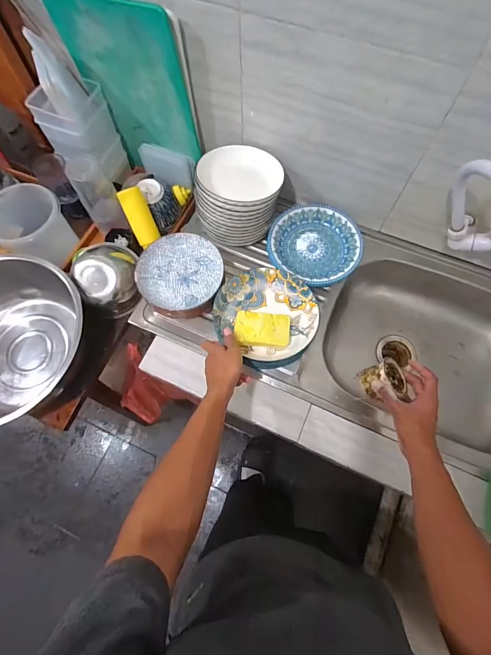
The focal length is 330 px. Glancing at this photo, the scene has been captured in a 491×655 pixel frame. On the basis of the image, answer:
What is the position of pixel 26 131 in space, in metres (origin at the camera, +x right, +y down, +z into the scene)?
(-0.615, -0.552, 0.922)

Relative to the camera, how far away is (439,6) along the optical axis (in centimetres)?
45.4

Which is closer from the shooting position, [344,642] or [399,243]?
[344,642]

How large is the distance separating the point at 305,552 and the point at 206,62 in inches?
36.62

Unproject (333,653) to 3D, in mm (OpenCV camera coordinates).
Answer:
(78, 289, 290)

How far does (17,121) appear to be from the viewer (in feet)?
2.912

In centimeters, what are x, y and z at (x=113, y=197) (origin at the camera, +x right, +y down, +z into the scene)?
(-32.1, -31.4, 79.5)

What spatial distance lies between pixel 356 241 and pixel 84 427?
51.90 inches

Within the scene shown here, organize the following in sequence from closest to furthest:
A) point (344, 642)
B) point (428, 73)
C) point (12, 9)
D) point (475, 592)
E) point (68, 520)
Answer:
point (344, 642) → point (475, 592) → point (428, 73) → point (12, 9) → point (68, 520)

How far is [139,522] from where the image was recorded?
378 mm

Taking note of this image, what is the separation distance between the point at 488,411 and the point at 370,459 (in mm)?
351

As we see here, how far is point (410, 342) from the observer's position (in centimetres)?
88.8

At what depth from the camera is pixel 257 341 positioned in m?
0.674

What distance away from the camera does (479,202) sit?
0.701 metres

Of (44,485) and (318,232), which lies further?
(44,485)

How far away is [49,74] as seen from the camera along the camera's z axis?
2.228 ft

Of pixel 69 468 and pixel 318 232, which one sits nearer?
pixel 318 232

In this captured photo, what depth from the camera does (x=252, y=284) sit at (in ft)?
2.480

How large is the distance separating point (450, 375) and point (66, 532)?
1526 millimetres

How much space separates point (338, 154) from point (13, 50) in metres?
0.787

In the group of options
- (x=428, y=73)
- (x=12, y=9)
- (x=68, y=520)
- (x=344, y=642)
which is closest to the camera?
(x=344, y=642)

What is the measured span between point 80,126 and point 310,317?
0.686 m

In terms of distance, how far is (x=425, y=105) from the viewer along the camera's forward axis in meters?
0.564
